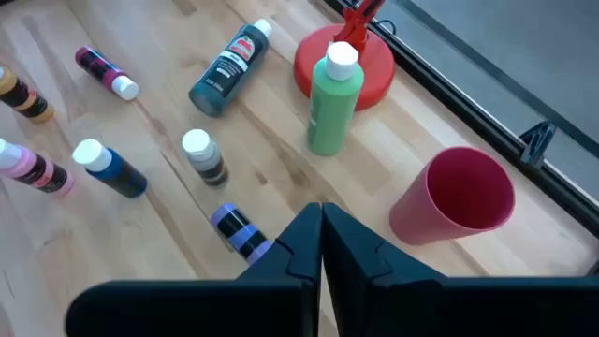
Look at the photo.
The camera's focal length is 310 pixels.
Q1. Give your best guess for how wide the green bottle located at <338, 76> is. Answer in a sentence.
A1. I'd say 0.047 m.

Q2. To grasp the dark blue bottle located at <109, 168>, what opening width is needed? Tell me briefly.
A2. Best guess: 0.032 m.

